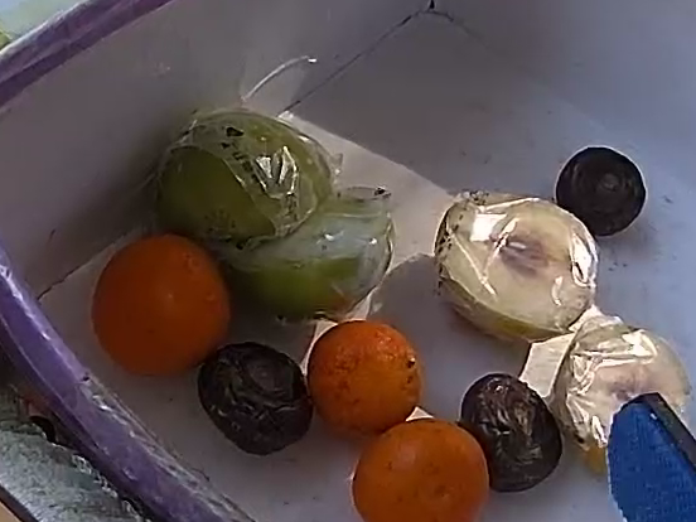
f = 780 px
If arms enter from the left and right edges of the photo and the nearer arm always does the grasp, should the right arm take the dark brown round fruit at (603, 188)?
yes
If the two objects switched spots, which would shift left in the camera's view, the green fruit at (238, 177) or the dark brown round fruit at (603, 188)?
the dark brown round fruit
